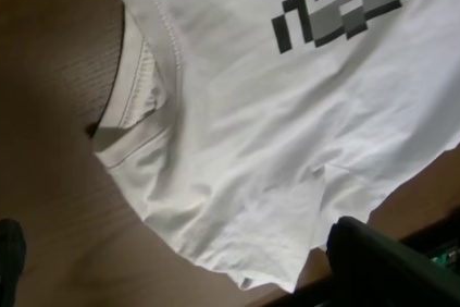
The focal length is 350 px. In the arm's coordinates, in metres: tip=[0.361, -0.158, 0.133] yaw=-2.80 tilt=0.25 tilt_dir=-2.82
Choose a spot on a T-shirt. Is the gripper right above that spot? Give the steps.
T-shirt: pixel (263, 133)
Going straight down, the gripper lands at: (119, 66)
Offset right in the picture ≈ 0.106 m
Offset up in the picture ≈ -0.062 m
Picture right, in the arm's axes = (cos(yaw), sin(yaw)) = (cos(-2.80), sin(-2.80)) = (-0.942, -0.335)
Picture up, in the arm's axes = (-sin(yaw), cos(yaw)) = (0.335, -0.942)
Move = offset right * picture right + offset up * picture up = 0.106 * (-0.942, -0.335) + (-0.062) * (0.335, -0.942) = (-0.121, 0.023) m
New position = tip + move = (0.361, -0.158) + (-0.121, 0.023) = (0.240, -0.135) m
Distance to move = sqrt((-0.121)^2 + 0.023^2) = 0.123 m
Lined up (within 0.02 m)? 0.123 >= 0.02, so no
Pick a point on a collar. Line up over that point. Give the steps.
Collar: pixel (143, 88)
Going straight down, the gripper lands at: (119, 66)
Offset right in the picture ≈ 0.015 m
Offset up in the picture ≈ -0.016 m
Picture right, in the arm's axes = (cos(yaw), sin(yaw)) = (cos(-2.80), sin(-2.80)) = (-0.942, -0.335)
Picture up, in the arm's axes = (-sin(yaw), cos(yaw)) = (0.335, -0.942)
Move = offset right * picture right + offset up * picture up = 0.015 * (-0.942, -0.335) + (-0.016) * (0.335, -0.942) = (-0.019, 0.010) m
New position = tip + move = (0.361, -0.158) + (-0.019, 0.010) = (0.342, -0.148) m
Distance to move = sqrt((-0.019)^2 + 0.010^2) = 0.021 m
Lined up before the move (within 0.02 m)? 0.021 >= 0.02, so no
